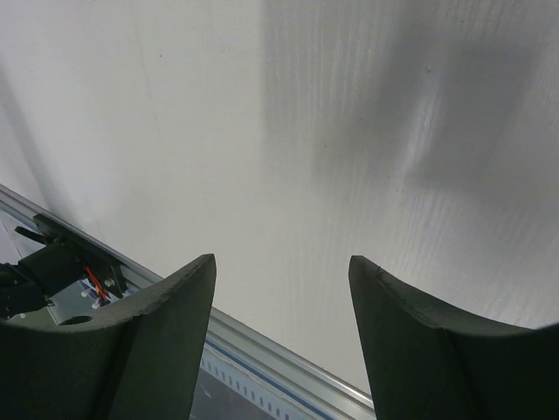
The metal rail at 262,350 appears at a camera distance of 13 inches.
To grasp the metal rail at 262,350, the jaws have to slide left.
